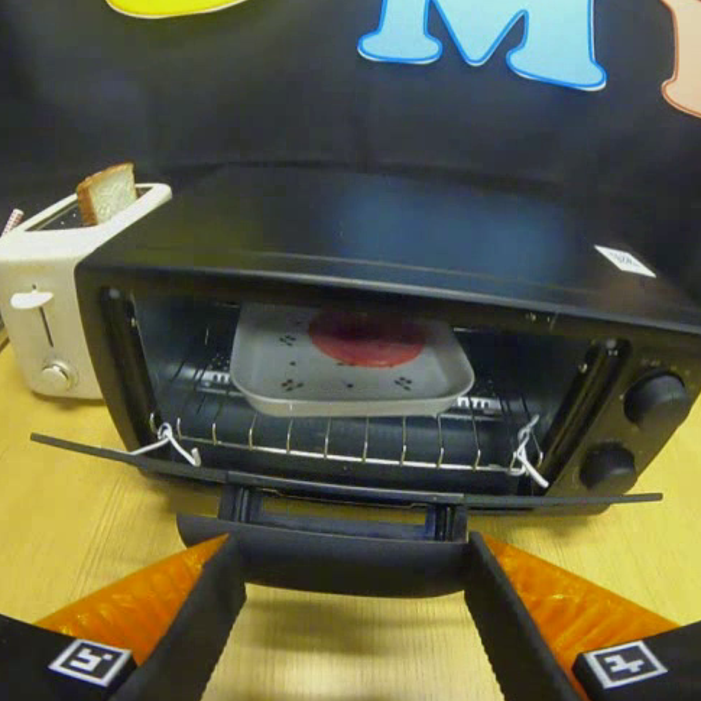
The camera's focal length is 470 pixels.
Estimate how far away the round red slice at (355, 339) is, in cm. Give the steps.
Actual span ≈ 7.4 cm
Opposite edges: (310, 335), (424, 346)
Apparent span = √((424 - 310)² + (346 - 335)²) = 115 px
Depth = focal length × actual span / apparent span = 470 × 7.4 / 115 = 30.2 cm
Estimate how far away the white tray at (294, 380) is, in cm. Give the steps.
Actual span ≈ 14.3 cm
Opposite edges: (232, 358), (473, 375)
Apparent span = √((473 - 232)² + (375 - 358)²) = 242 px
Depth = focal length × actual span / apparent span = 470 × 14.3 / 242 = 27.8 cm
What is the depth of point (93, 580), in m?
0.215
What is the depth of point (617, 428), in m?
0.207
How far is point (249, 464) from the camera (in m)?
0.239
